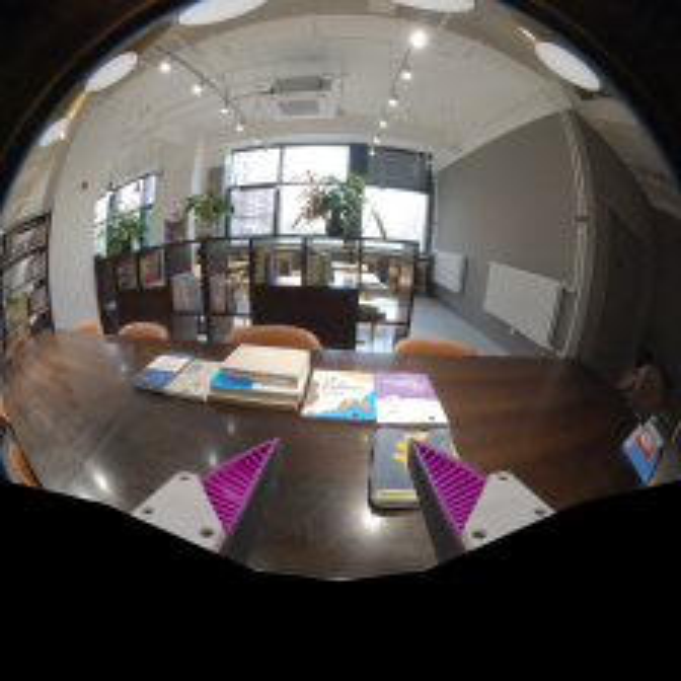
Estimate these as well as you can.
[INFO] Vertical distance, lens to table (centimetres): 42.1
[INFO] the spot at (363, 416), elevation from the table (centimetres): 1.6
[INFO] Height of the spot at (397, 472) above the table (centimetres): 4.0
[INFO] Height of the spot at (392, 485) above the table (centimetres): 3.6
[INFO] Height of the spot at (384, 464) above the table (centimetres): 4.1
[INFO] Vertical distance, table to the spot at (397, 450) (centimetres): 4.5
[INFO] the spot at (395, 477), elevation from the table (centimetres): 3.8
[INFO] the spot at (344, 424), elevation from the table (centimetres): 0.0
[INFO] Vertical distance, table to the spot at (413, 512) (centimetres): 0.0
